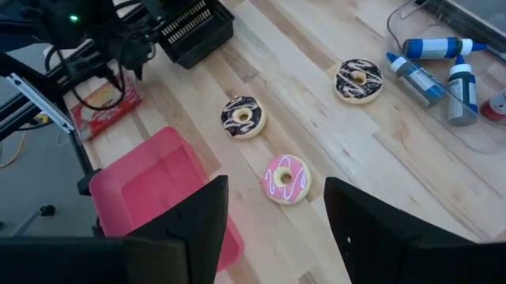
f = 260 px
The width across the chocolate donut @ (243, 113) works out to eight centimetres.
A string stretched from the bottle @ (421, 48) to the black basket @ (198, 31) would measure forty-five centimetres.
The pink donut @ (287, 192) lies at roughly forty-one centimetres from the camera.
